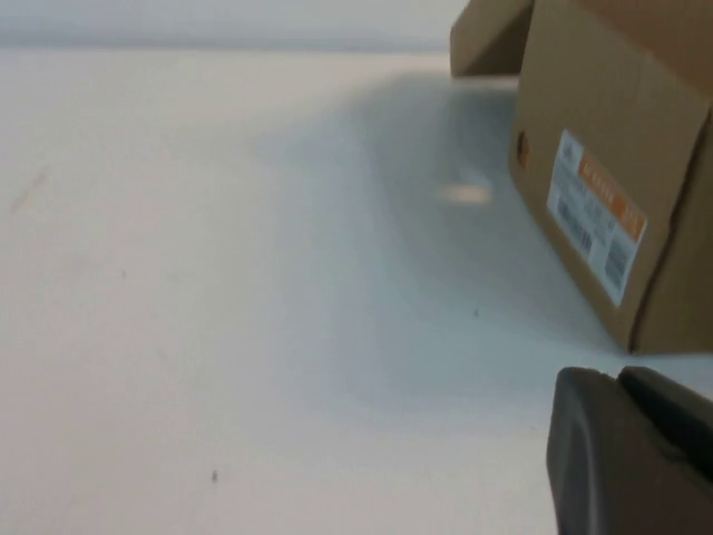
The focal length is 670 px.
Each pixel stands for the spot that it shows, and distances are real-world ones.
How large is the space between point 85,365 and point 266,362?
0.294 feet

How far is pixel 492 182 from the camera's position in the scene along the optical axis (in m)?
0.505

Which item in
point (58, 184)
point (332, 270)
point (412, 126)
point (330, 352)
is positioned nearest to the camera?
point (330, 352)

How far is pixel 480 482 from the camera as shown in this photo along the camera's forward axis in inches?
11.42

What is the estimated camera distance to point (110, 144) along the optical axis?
536 mm

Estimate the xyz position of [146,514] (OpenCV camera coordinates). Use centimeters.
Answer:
(-8.3, 9.3, 27.3)

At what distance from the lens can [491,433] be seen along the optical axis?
312 millimetres

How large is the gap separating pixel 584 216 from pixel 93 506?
29.3cm

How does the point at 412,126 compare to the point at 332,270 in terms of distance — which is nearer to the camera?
the point at 332,270

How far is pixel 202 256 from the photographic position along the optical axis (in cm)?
41.8

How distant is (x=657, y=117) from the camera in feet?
1.045

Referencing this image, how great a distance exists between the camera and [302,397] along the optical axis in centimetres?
32.6

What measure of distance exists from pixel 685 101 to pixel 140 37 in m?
0.574

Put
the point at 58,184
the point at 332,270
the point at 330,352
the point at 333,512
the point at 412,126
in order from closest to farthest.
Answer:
the point at 333,512 < the point at 330,352 < the point at 332,270 < the point at 58,184 < the point at 412,126

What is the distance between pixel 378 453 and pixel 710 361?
18.7 cm

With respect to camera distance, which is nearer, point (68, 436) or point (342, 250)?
point (68, 436)

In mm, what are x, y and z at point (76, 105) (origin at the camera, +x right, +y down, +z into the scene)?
(-241, -155, 597)

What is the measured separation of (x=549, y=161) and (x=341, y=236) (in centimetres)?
14.1

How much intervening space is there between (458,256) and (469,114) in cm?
23.1

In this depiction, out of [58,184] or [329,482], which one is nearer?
[329,482]

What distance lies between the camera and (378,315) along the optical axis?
0.376 metres

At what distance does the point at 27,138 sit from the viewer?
540 millimetres

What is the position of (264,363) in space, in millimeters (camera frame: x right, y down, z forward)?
(-45, 41, 343)
